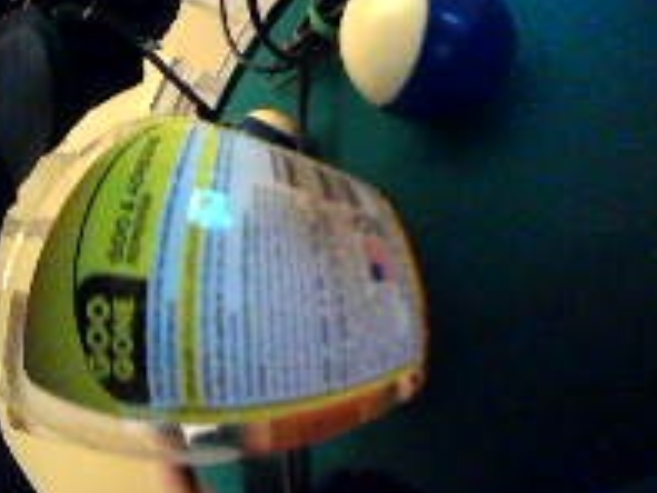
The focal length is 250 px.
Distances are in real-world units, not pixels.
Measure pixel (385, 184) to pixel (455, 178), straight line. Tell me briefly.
The 3D distance between pixel (385, 184) and pixel (455, 178) comes to 0.035 meters.
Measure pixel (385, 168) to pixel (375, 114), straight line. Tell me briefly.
The 3D distance between pixel (385, 168) and pixel (375, 114) comes to 0.037 meters.
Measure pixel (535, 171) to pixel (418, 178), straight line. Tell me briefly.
The 3D distance between pixel (535, 171) and pixel (418, 178) comes to 0.046 meters.
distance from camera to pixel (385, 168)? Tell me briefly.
The camera is separated from pixel (385, 168) by 0.114 meters.
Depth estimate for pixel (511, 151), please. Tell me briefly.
The camera sees pixel (511, 151) at a depth of 0.068 meters.
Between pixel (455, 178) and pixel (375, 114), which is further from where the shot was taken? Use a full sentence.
Of pixel (375, 114) and pixel (455, 178), the more distant from the viewpoint is pixel (375, 114).
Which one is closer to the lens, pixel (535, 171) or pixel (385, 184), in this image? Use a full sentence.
When pixel (535, 171) and pixel (385, 184) are compared by distance to the camera, the closer is pixel (535, 171).
